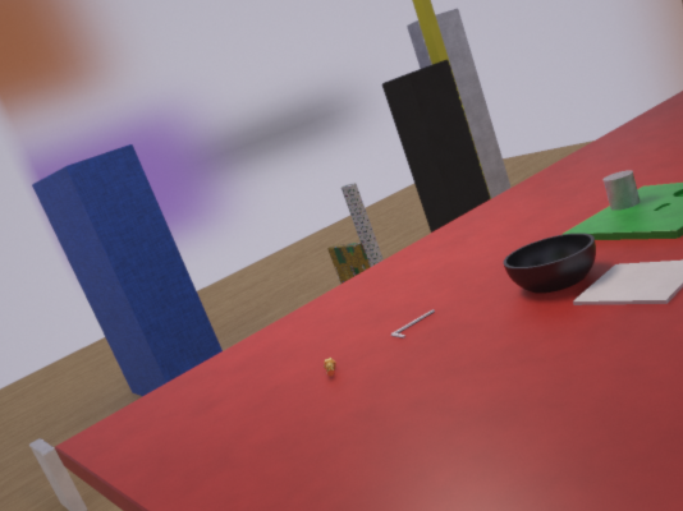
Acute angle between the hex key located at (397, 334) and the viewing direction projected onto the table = 62°
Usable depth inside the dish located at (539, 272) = 3.2 cm
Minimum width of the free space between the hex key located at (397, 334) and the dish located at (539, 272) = 9.6 cm
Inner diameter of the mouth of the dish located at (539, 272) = 9.3 cm
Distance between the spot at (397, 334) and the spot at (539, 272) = 16.9 cm
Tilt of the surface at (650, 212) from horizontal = 1°
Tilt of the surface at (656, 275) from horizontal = 0°
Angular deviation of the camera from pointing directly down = 78°
